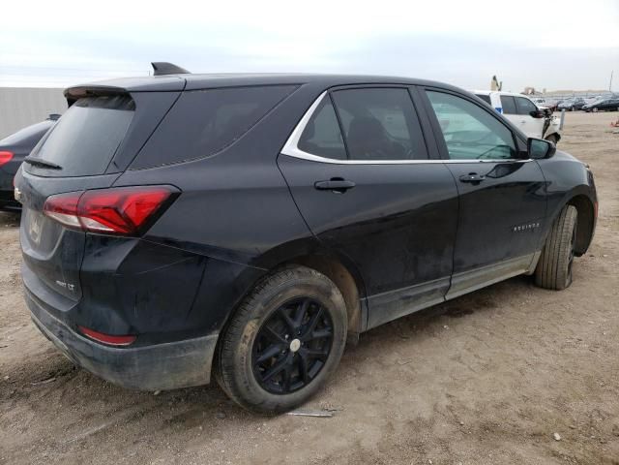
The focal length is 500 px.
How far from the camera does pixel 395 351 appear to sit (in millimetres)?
3324

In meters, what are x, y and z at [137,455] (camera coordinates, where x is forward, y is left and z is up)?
(2.36, 0.81, -1.05)

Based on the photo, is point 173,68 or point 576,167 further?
point 576,167

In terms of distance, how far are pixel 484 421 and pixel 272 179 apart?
1.63m

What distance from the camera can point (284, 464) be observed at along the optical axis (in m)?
2.29

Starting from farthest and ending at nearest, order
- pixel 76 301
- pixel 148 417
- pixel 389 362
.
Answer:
1. pixel 389 362
2. pixel 148 417
3. pixel 76 301

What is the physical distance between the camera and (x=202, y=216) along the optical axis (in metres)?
2.14

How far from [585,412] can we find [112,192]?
8.48ft

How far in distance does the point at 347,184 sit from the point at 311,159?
233mm

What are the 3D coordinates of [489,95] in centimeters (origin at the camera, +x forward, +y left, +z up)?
(1198, -430, 326)

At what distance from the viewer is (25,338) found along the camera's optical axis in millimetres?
3477

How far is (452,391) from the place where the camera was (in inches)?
112

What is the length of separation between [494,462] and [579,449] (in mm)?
441

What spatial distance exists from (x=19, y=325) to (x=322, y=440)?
2543mm

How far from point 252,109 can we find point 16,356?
228 cm

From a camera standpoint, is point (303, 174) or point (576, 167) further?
point (576, 167)

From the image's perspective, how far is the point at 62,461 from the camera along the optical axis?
2.33m

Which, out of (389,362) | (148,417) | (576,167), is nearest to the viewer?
(148,417)

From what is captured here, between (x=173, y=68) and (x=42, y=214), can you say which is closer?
(x=42, y=214)

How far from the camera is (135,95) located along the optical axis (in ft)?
7.33

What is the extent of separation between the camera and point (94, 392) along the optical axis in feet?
9.40

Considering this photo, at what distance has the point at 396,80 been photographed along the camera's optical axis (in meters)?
3.12

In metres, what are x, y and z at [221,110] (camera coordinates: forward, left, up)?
(2.36, 0.41, 0.57)
